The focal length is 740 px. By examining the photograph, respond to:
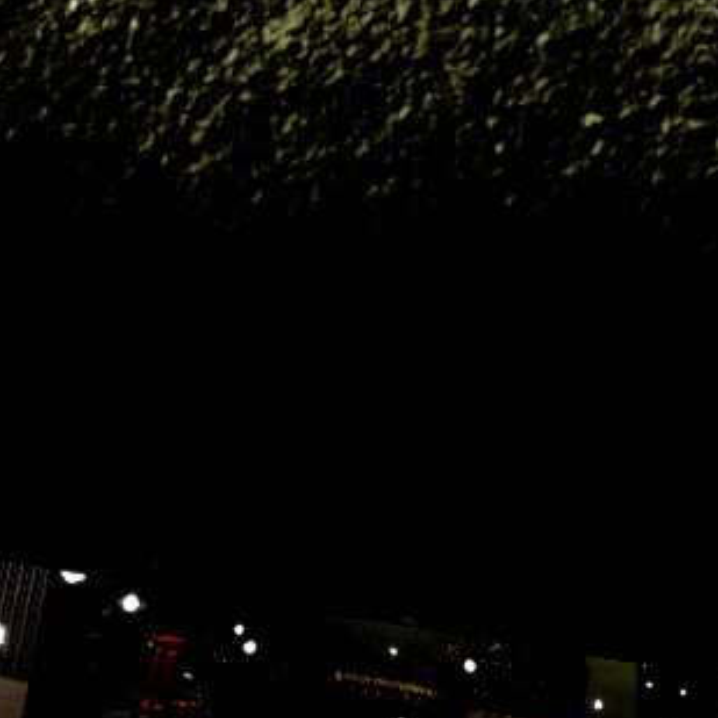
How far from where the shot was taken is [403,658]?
1871 cm

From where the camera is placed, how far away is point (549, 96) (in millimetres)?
638

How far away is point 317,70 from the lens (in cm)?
64

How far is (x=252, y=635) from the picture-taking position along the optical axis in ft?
61.0

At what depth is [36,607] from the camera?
816cm

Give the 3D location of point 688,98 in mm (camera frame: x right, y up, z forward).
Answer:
(228, 179, 641)

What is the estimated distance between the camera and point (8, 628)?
8.04m

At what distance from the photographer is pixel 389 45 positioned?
2.10 ft

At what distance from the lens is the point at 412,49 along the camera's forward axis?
641 millimetres

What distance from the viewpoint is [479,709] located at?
529 inches

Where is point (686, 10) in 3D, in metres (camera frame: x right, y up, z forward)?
(0.23, 0.24, 0.65)

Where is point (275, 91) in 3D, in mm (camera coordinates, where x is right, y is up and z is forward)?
(-75, 205, 631)
